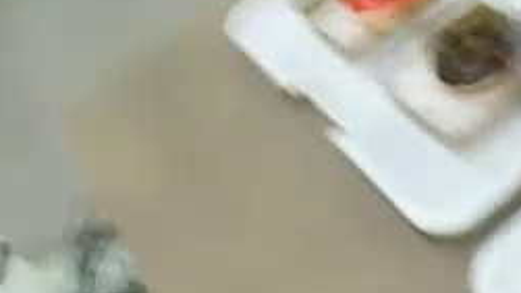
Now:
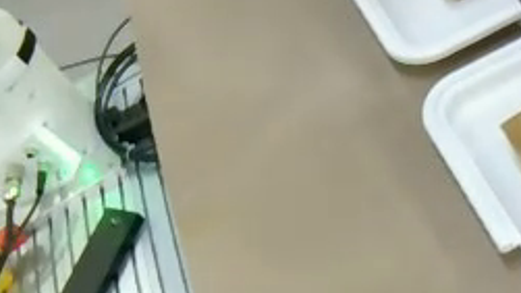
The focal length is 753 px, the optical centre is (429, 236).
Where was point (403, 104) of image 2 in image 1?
[443, 280]
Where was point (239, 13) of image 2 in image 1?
[226, 190]
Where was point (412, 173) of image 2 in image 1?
out of view
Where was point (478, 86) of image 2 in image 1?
out of view
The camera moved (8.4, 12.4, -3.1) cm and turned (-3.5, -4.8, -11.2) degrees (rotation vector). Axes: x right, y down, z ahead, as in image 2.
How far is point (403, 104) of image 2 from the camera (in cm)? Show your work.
In image 1: (443, 280)
Lens distortion: small
Corrected for the turn = (443, 280) rotated by (3.5, 4.8, 11.2) degrees = (502, 242)
Disparity in y = 242 - 104 = 138 px
Pixels from centre = 242 - 236 = 6 px
Depth = (focal length × move down - pixels from centre × move ahead) / disparity = (753 × 12.4 - 6 × (-3.1)) / 138 = (9337.2 - (-18.6)) / 138 = 9355.8 / 138 = 67.8 cm
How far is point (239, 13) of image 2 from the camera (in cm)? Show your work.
In image 1: (226, 190)
Lens distortion: too large to triangulate
Depth ≈ 81.7 cm
